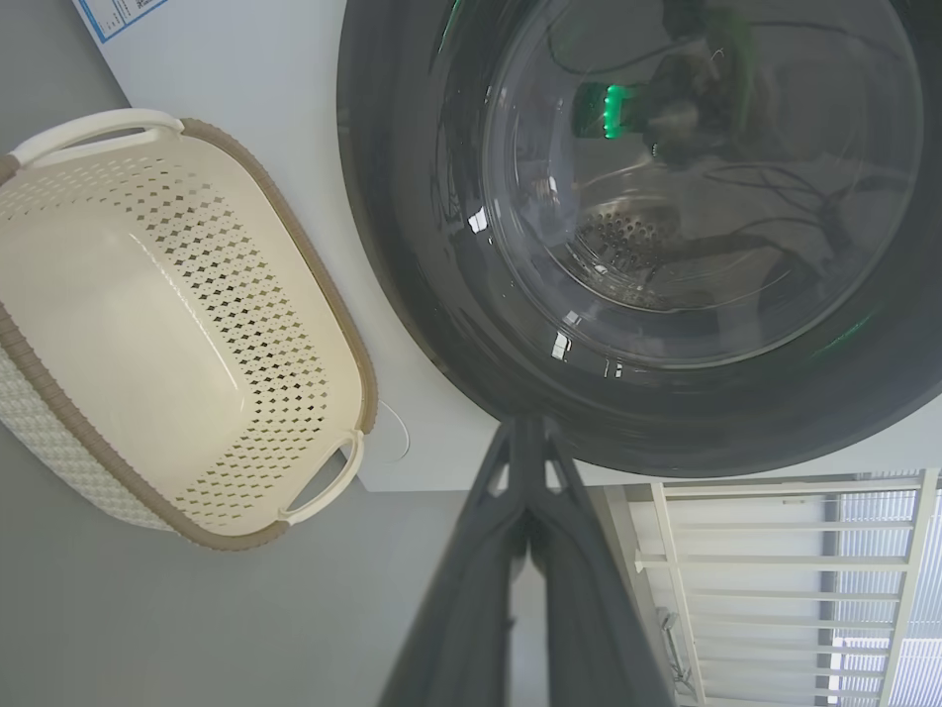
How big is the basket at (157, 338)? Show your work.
Actual span ≈ 28.4 cm
Edges: (23, 143), (288, 527)
Span in pixels = √((288 - 23)² + (527 - 143)²) = 467 px
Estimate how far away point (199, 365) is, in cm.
45.6
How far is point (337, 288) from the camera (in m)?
0.450
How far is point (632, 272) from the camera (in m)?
0.388
